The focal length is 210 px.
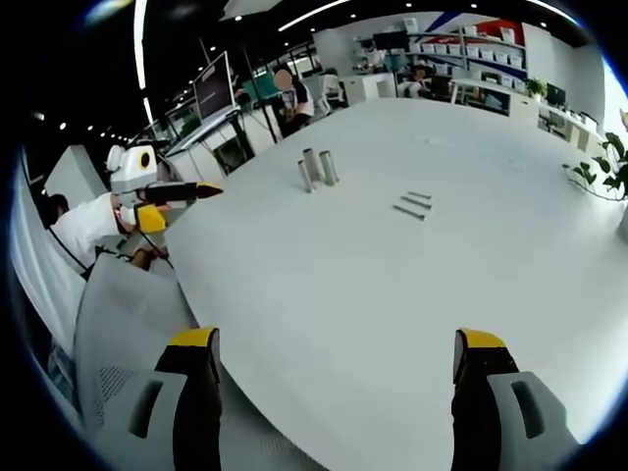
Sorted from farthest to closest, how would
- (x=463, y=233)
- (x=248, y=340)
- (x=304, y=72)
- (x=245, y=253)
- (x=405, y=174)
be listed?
(x=304, y=72)
(x=405, y=174)
(x=245, y=253)
(x=463, y=233)
(x=248, y=340)

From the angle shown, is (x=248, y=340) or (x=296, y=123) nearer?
(x=248, y=340)

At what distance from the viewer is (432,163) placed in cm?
36.0

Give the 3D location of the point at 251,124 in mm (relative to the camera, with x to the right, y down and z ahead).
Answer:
(-805, -1234, 1872)

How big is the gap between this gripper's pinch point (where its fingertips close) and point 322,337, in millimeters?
78

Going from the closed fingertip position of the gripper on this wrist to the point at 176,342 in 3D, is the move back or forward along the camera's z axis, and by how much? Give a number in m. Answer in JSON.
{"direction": "back", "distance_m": 0.054}

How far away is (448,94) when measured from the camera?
2.94m

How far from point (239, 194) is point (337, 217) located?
0.911 ft

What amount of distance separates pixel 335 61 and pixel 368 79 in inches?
90.09

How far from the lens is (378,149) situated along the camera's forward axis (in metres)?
0.45

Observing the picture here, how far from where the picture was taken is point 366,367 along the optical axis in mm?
162

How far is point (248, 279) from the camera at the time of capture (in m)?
0.27

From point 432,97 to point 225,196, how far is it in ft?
14.72

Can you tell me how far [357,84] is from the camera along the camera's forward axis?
2703 mm

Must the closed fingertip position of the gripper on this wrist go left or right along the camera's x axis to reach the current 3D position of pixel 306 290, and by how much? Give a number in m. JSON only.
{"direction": "left", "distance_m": 0.028}

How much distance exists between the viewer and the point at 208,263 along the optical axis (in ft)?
1.05

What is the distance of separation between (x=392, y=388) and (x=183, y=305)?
0.33 metres

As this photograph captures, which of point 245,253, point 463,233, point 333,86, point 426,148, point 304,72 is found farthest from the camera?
point 304,72

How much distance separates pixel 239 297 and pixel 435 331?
0.24 meters

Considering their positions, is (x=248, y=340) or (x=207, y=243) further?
(x=207, y=243)

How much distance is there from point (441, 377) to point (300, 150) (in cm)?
59.0

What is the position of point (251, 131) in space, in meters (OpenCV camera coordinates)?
(-0.813, -1.162, 1.925)

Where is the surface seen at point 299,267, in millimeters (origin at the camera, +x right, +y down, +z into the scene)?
(-35, 36, 265)

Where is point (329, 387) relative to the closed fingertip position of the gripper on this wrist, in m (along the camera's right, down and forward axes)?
(-0.002, 0.074, 0.031)

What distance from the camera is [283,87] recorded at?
5.652ft

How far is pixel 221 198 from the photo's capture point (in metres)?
0.48

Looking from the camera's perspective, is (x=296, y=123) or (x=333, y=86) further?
(x=333, y=86)
